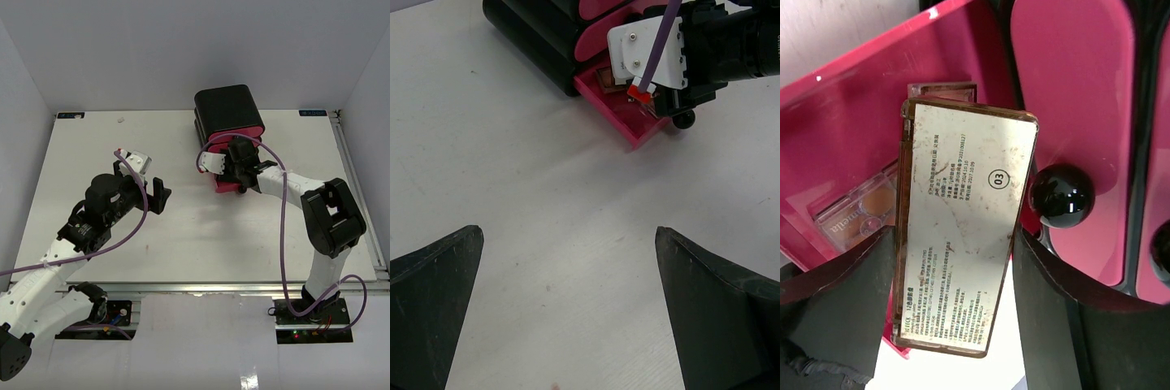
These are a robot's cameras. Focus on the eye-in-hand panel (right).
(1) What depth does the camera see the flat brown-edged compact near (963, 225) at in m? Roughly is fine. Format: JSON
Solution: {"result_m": 0.14}
